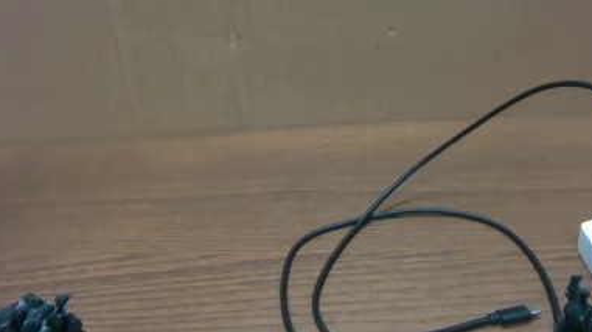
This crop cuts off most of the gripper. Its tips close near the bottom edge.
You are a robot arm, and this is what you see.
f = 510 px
Prompt: How far is the charger near (515, 318) laterally from where the fingertips are? Roughly is fine. Tell me briefly.
Response: About 5 inches right, I think.

Prompt: What is the projected distance from the fingertips to the charger near (515, 318) along the approach direction? Roughly is fine. Tell me briefly.
Response: Around 7 inches forward.

